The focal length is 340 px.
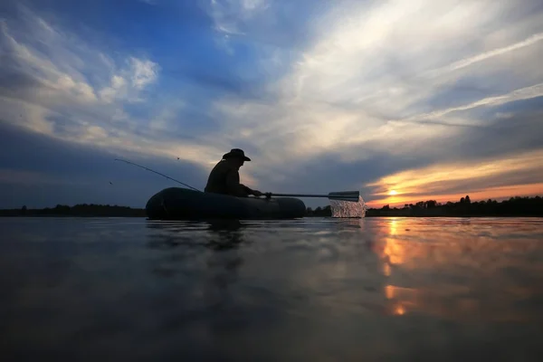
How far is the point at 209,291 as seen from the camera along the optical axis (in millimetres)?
1378

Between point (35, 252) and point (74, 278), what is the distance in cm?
149

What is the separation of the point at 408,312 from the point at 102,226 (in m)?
7.46

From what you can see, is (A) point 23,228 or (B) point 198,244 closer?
(B) point 198,244

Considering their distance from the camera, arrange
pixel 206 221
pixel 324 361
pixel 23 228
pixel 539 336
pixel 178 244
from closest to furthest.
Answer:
1. pixel 324 361
2. pixel 539 336
3. pixel 178 244
4. pixel 23 228
5. pixel 206 221

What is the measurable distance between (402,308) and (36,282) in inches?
63.2

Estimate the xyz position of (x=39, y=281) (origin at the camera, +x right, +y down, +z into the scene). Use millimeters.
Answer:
(-1098, 477, 1615)

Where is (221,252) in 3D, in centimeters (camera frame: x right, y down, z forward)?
(-38, 54, 261)

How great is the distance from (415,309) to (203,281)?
2.97 feet

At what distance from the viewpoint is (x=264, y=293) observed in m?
1.37

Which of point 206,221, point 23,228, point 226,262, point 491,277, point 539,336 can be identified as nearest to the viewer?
point 539,336

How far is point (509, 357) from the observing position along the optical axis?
0.79 metres

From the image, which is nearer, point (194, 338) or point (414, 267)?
point (194, 338)

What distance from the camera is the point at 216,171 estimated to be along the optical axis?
12156 millimetres

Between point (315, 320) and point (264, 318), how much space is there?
0.16 metres

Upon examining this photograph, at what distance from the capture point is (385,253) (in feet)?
8.70

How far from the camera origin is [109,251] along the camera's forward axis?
9.07 feet

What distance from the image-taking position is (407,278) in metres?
1.71

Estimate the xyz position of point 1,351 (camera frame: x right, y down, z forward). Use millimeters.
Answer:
(-634, 401, 802)

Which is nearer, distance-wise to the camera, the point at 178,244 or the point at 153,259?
the point at 153,259

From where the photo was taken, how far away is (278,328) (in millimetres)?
978

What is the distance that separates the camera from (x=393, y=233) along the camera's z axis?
541 centimetres

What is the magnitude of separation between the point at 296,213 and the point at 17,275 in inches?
552
